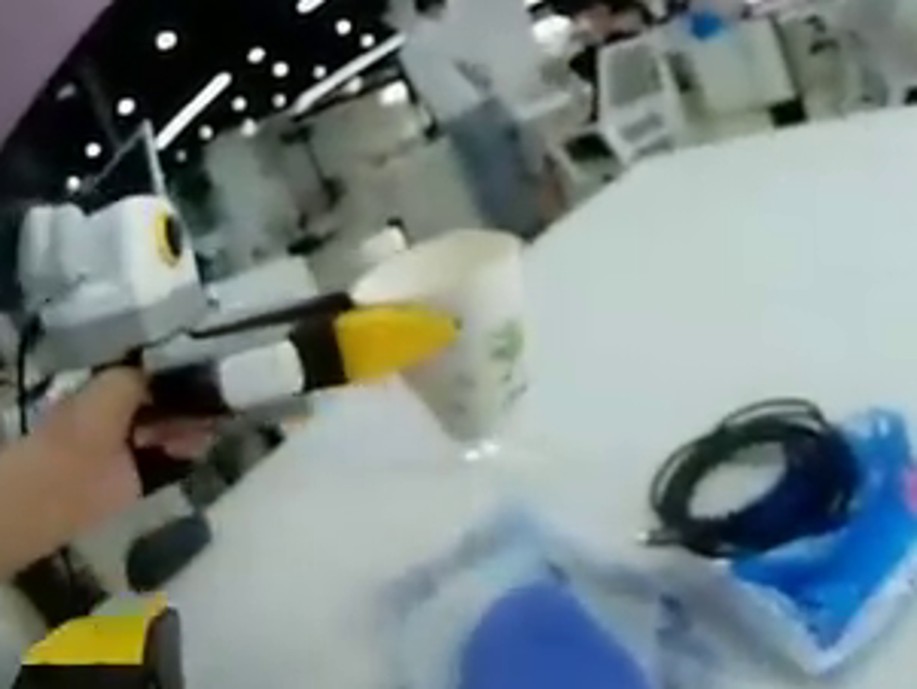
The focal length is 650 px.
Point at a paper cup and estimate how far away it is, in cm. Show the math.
Position in the image: (461, 272)
Endpoints: (420, 245), (519, 399)
Span in the image = √((519 − 420)² + (399 − 245)²) = 183 px
Physical span ≈ 8.8 cm
Depth = focal length × physical span / span in the image = 650 × 8.8 / 183 = 31.3 cm
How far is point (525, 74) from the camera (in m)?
3.497
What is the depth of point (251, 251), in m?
4.658
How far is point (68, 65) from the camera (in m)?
0.542
